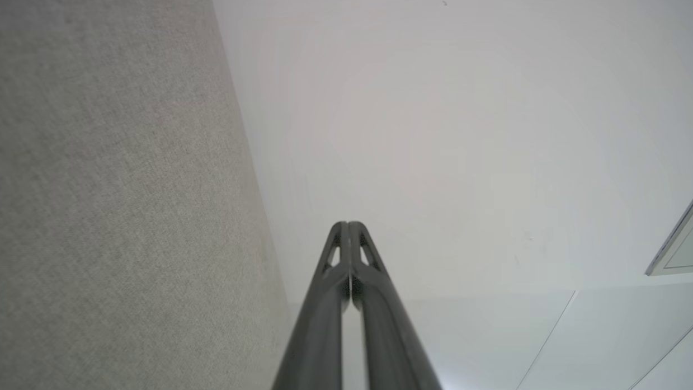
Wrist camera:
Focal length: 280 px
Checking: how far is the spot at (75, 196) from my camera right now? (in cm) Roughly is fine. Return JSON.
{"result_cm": 14}
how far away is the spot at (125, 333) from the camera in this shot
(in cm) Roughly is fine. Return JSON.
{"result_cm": 17}
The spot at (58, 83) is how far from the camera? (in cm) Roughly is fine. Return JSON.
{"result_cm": 14}
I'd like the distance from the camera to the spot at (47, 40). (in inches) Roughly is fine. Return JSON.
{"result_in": 5}
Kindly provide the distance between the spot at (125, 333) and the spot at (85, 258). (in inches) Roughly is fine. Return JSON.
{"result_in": 2}
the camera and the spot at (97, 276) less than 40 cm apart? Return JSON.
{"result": true}
